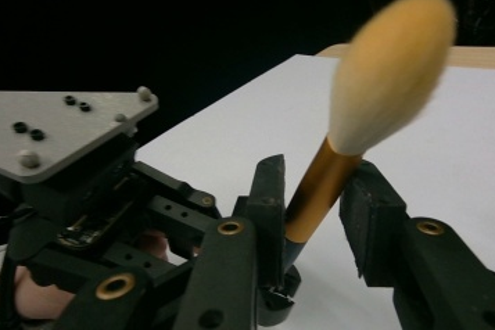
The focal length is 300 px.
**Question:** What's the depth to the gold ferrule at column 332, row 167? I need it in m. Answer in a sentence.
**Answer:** From the lens, the gold ferrule at column 332, row 167 is about 0.087 m away.

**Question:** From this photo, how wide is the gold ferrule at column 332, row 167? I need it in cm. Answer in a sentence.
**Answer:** Side to side, the width of the gold ferrule at column 332, row 167 is about 1.2 cm.

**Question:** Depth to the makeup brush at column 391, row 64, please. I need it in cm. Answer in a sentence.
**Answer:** Along the camera's viewing axis, the makeup brush at column 391, row 64 is 6.0 cm out.

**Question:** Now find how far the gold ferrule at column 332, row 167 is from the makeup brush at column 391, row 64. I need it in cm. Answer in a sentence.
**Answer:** The distance separating the makeup brush at column 391, row 64 and the gold ferrule at column 332, row 167 is roughly 3.5 cm.

